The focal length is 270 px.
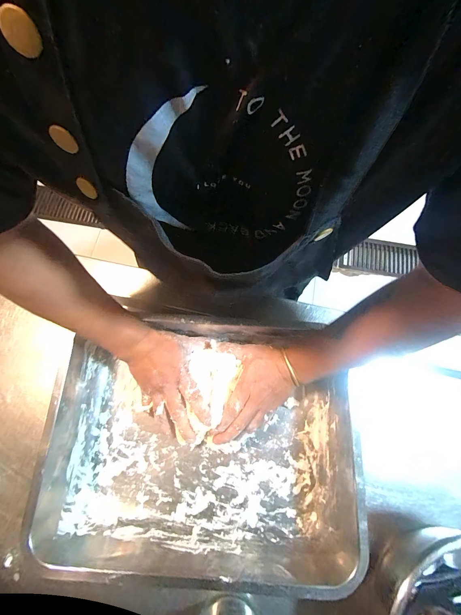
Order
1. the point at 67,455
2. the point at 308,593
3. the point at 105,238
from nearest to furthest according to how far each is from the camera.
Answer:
the point at 308,593 < the point at 67,455 < the point at 105,238

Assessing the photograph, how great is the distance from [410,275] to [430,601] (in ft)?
1.47

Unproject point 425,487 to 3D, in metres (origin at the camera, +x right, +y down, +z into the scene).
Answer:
(0.334, 0.308, 0.453)

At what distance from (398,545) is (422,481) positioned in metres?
0.11

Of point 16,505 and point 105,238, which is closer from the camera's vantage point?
point 16,505

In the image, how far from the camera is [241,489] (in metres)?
0.43

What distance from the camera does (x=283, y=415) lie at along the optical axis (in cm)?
46.4

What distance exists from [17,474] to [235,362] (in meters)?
0.41

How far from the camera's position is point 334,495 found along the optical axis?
40.4 cm

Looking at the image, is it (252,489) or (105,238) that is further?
(105,238)

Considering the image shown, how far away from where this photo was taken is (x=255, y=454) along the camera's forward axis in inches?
17.66

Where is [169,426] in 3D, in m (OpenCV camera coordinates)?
(-0.095, 0.184, 0.409)

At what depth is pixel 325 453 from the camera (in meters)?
0.43

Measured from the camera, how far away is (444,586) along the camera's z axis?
371 mm

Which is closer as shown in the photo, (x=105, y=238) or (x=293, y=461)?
(x=293, y=461)

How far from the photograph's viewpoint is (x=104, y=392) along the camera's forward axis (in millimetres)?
466

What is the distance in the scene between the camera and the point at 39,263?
292 millimetres

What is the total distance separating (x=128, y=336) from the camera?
38.4 centimetres

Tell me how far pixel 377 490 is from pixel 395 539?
6.3cm

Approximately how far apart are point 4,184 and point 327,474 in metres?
0.54

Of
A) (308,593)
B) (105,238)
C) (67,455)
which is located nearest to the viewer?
(308,593)

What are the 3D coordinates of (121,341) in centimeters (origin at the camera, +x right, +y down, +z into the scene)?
(-15.6, 4.8, 37.8)

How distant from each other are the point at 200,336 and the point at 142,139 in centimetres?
35.2
